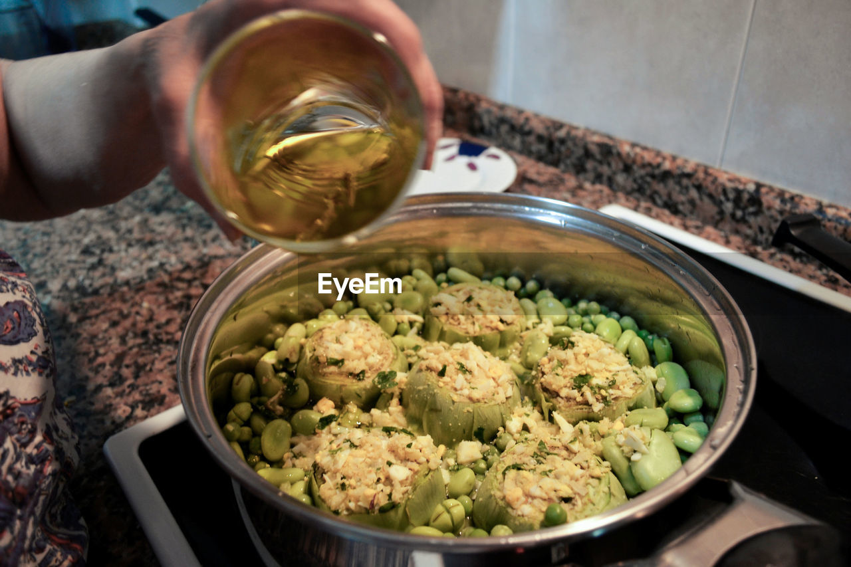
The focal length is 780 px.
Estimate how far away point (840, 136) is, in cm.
47.0
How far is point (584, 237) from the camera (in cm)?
45.2
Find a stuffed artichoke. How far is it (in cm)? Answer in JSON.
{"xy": [546, 485], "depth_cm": 34.9}
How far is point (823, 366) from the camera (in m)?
0.417
